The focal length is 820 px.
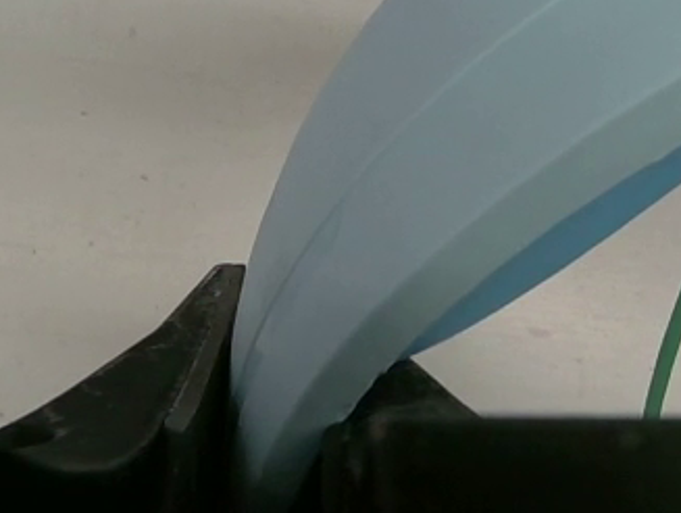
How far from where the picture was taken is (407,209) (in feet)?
0.237

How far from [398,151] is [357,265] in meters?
0.011

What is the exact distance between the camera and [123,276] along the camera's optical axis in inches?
16.26

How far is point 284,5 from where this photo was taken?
1.464 ft

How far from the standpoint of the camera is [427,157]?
0.238ft

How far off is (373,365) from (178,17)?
40.0 centimetres

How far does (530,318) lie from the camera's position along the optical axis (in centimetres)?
43.3

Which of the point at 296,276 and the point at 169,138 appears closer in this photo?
the point at 296,276

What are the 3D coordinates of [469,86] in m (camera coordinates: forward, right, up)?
(0.072, 0.011, 0.015)

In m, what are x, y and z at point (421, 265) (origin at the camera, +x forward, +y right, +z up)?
(0.070, 0.007, -0.001)

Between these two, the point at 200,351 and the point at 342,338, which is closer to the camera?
the point at 342,338

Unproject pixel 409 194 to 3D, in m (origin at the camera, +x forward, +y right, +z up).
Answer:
(0.073, 0.006, 0.006)

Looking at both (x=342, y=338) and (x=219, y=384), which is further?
(x=219, y=384)

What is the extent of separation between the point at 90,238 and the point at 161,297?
47 mm

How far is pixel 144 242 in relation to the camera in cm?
41.7

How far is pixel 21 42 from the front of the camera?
42.6 cm

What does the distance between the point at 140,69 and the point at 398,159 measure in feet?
1.264

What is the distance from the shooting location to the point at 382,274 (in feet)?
0.238

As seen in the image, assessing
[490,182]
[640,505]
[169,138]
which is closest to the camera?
[640,505]

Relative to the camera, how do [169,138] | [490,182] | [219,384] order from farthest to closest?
[169,138] > [219,384] > [490,182]

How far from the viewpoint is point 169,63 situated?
433 millimetres

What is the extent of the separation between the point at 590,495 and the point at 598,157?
3.7 cm

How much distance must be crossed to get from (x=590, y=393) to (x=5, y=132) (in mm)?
332
